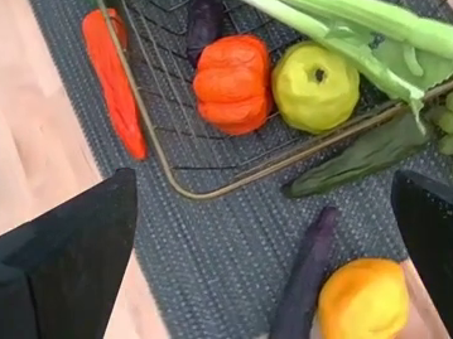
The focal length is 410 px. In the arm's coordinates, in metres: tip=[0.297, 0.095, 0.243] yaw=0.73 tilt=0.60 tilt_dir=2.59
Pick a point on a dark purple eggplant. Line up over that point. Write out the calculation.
Dark purple eggplant: at (299, 301)
Spot straight below the gripper: (298, 197)
Offset right in the image ≈ 0.000 m
Offset up in the image ≈ -0.079 m
Image right, in the arm's axes = (cos(yaw), sin(yaw)) = (cos(0.73), sin(0.73)) = (0.745, 0.667)
Image up, in the arm's axes = (-sin(yaw), cos(yaw)) = (-0.667, 0.745)
Move = offset right * image right + offset up * image up = 0.000 * (0.745, 0.667) + (-0.079) * (-0.667, 0.745) = (0.053, -0.059) m
Goal = tip + move = (0.297, 0.095) + (0.053, -0.059) = (0.350, 0.036) m
Length of the move = sqrt(0.053^2 + (-0.059)^2) = 0.079 m
Lined up already (within 0.02 m)? 0.079 >= 0.02, so no
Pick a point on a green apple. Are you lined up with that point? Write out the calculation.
Green apple: at (316, 80)
Spot straight below the gripper: (298, 197)
Offset right in the image ≈ 0.017 m
Offset up in the image ≈ 0.085 m
Image right, in the arm's axes = (cos(yaw), sin(yaw)) = (cos(0.73), sin(0.73)) = (0.745, 0.667)
Image up, in the arm's axes = (-sin(yaw), cos(yaw)) = (-0.667, 0.745)
Move = offset right * image right + offset up * image up = 0.017 * (0.745, 0.667) + 0.085 * (-0.667, 0.745) = (-0.044, 0.075) m
Goal = tip + move = (0.297, 0.095) + (-0.044, 0.075) = (0.253, 0.170) m
Length of the move = sqrt((-0.044)^2 + 0.075^2) = 0.087 m
Lined up (within 0.02 m)? 0.087 >= 0.02, so no
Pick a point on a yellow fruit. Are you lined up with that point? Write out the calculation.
Yellow fruit: at (364, 303)
Spot straight below the gripper: (298, 197)
Offset right in the image ≈ 0.045 m
Offset up in the image ≈ -0.074 m
Image right, in the arm's axes = (cos(yaw), sin(yaw)) = (cos(0.73), sin(0.73)) = (0.745, 0.667)
Image up, in the arm's axes = (-sin(yaw), cos(yaw)) = (-0.667, 0.745)
Move = offset right * image right + offset up * image up = 0.045 * (0.745, 0.667) + (-0.074) * (-0.667, 0.745) = (0.083, -0.025) m
Goal = tip + move = (0.297, 0.095) + (0.083, -0.025) = (0.380, 0.070) m
Length of the move = sqrt(0.083^2 + (-0.025)^2) = 0.087 m
Lined up (within 0.02 m)? 0.087 >= 0.02, so no
